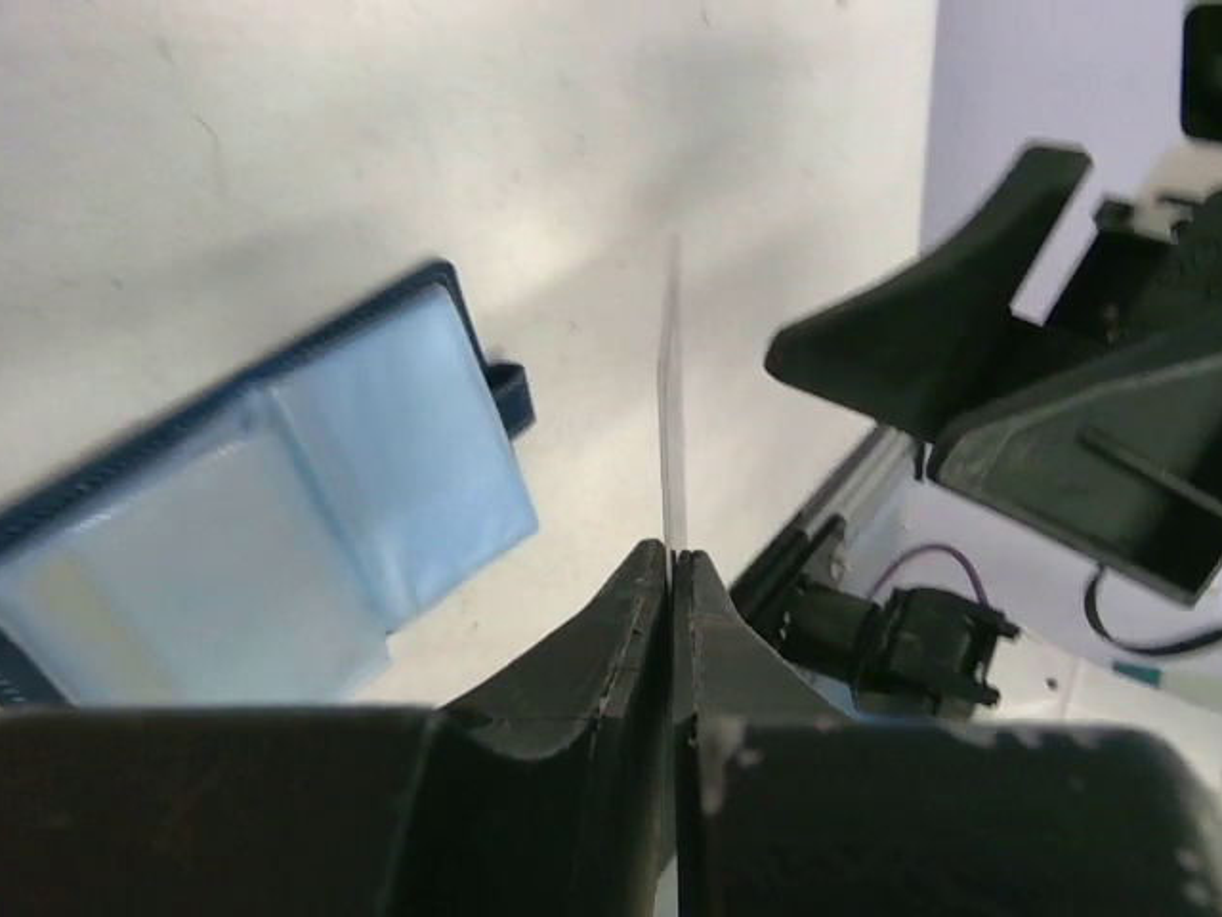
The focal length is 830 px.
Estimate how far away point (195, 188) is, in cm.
19.5
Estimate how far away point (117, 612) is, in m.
0.19
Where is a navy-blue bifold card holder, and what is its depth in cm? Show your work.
Pixel: (203, 574)
Edges: (0, 703), (527, 394)
Apparent size = sqrt((527 - 0)**2 + (703 - 394)**2) = 611 px
Real size ~ 16.4 cm
Depth = focal length * real size / apparent size = 830 * 16.4 / 611 = 22.3 cm
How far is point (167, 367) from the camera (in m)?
0.20
